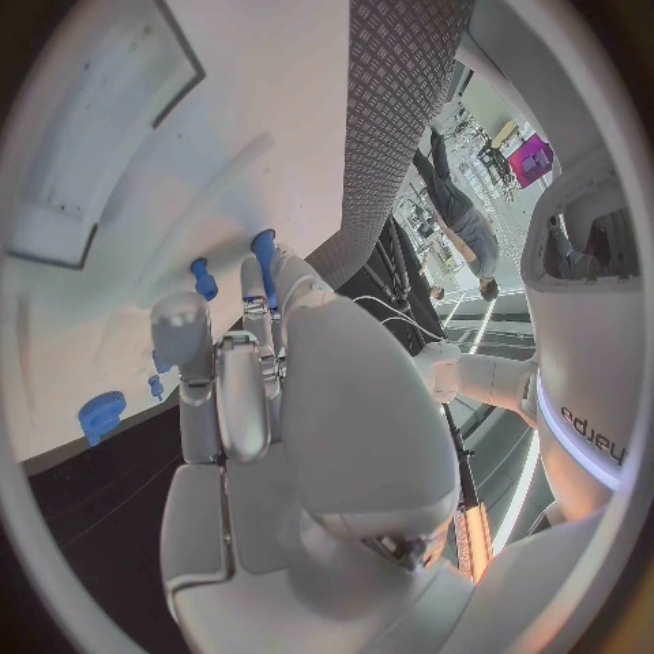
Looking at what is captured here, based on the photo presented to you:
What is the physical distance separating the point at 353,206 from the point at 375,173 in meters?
0.044

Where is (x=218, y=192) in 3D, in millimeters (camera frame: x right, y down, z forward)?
(-50, -53, 74)

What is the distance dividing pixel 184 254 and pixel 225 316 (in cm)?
12.3

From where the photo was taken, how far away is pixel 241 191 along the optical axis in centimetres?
8.5

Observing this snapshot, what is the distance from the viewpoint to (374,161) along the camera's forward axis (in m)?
0.146

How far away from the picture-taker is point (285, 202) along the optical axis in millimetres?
119

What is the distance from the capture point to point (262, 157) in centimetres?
7.8

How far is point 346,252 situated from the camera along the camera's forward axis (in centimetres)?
35.2

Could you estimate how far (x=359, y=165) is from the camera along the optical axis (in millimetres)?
141

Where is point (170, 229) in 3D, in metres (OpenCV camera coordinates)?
(-0.073, -0.038, 0.067)

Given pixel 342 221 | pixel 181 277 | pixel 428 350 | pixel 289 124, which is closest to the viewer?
pixel 289 124

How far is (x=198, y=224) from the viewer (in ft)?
0.257

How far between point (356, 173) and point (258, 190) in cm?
10.3

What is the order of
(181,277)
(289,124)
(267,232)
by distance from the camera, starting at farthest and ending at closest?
(267,232) → (181,277) → (289,124)

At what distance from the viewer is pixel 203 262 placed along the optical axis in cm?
10.0

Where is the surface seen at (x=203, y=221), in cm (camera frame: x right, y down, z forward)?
(-6.2, -4.4, 8.0)

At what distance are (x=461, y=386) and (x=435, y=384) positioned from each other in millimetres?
67

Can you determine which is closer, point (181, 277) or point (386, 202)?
point (181, 277)

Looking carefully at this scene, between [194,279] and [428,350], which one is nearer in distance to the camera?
[194,279]

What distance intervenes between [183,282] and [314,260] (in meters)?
0.193

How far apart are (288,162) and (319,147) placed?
2.4 cm

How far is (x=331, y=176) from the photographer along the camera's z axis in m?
0.130
